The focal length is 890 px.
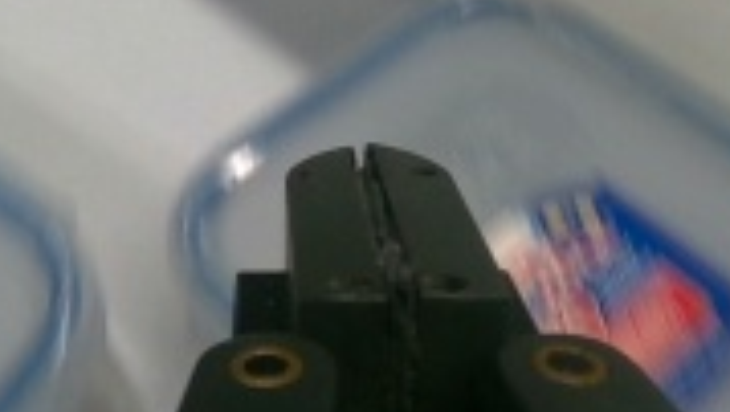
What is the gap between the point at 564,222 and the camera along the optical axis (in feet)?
0.68

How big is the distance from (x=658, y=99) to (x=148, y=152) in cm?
12.3

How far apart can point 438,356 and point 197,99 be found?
6.35 inches

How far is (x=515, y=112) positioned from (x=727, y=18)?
5.4 cm

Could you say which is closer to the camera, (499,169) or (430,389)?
(430,389)

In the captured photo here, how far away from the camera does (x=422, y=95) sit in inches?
8.92

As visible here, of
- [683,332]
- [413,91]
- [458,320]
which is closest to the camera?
[458,320]

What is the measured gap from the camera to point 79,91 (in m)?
0.23

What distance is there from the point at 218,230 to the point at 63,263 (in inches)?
1.49

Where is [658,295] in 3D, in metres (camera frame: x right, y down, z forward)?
(0.062, 0.019, 0.196)

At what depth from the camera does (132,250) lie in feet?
0.68

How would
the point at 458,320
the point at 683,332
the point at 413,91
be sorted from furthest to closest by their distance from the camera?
the point at 413,91
the point at 683,332
the point at 458,320

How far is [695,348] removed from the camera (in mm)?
189

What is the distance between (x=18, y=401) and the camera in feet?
0.62

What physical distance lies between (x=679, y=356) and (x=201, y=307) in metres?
0.10

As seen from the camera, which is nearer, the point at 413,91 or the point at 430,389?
the point at 430,389

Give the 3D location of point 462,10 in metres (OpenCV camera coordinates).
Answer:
(0.025, -0.052, 0.237)

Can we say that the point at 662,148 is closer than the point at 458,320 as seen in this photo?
No

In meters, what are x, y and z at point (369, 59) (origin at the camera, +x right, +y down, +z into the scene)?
(0.001, -0.039, 0.233)

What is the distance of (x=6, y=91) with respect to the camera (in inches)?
9.23

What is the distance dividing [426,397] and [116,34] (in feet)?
0.62

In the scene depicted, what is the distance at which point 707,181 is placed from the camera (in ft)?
0.69

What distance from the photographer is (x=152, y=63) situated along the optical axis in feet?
0.78
